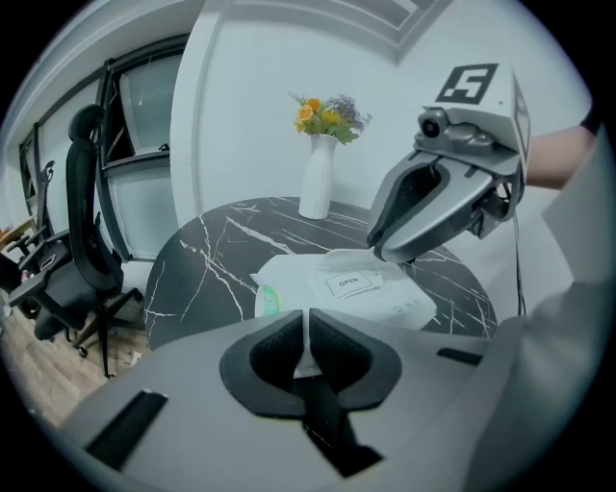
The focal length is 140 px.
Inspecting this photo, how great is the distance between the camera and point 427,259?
0.304 meters

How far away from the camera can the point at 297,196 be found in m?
0.710

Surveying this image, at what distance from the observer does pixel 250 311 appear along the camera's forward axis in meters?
0.144

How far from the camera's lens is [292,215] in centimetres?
43.9

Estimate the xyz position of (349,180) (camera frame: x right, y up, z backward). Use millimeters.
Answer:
(227, 326, -707)

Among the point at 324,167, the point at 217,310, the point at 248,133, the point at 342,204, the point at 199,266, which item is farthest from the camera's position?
the point at 342,204

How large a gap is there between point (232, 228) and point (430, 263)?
482mm

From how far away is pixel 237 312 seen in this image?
0.139 meters

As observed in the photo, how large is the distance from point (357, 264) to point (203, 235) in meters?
0.296

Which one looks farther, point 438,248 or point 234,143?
point 234,143

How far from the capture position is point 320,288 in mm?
128

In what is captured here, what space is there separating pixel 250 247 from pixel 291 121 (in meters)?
0.610

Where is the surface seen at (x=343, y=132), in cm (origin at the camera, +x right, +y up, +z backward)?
(10.7, 32.2, -35.6)

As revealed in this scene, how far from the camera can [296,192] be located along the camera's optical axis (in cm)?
69.9

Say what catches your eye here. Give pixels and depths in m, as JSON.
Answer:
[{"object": "lid", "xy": [348, 282], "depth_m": 0.133}, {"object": "white vase", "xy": [317, 183], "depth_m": 0.388}]

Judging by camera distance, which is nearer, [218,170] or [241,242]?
[241,242]

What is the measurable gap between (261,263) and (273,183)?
0.542 meters

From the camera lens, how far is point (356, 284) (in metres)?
0.131
